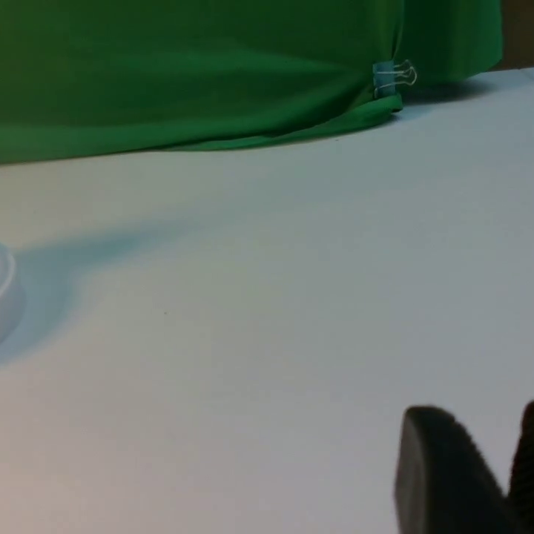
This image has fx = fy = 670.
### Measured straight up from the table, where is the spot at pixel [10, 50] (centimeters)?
About 9.9 centimetres.

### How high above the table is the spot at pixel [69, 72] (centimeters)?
About 7.4 centimetres.

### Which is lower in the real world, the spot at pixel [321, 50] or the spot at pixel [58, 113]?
The spot at pixel [58, 113].

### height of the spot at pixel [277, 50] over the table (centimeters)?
About 7.2 centimetres.

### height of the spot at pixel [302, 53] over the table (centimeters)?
About 6.5 centimetres.

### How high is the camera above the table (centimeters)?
About 25.1 centimetres.

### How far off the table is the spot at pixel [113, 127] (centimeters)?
About 2.0 centimetres.

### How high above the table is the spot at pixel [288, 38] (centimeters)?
About 8.1 centimetres.

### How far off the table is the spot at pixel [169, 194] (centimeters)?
About 0.0 centimetres.

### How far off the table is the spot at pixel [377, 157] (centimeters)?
About 0.0 centimetres.

